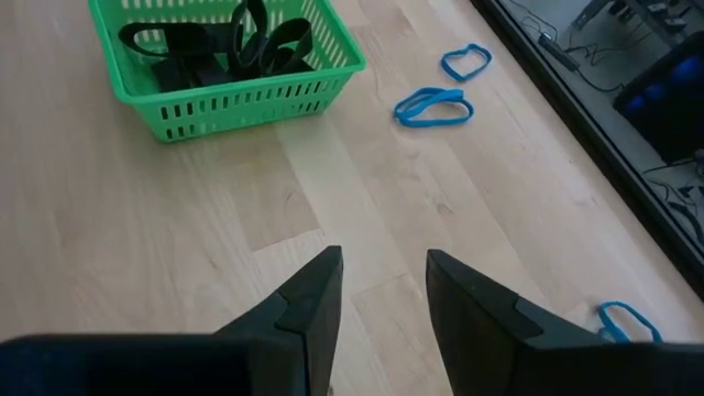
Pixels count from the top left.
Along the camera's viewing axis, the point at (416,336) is 0.228 metres out.
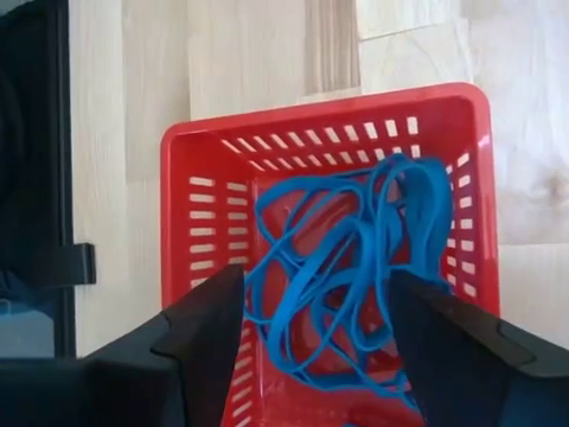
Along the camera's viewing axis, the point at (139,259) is 0.220 metres out.
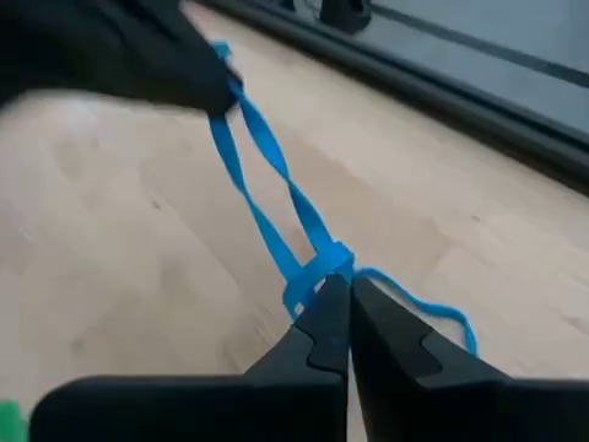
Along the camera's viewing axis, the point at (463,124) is 0.236 metres out.
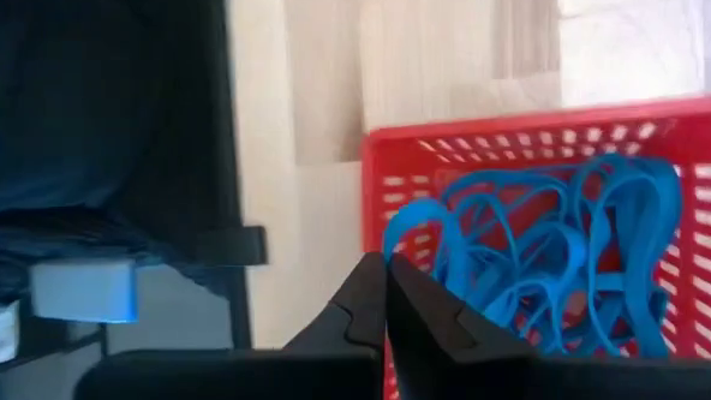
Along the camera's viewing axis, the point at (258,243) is 0.242 metres out.
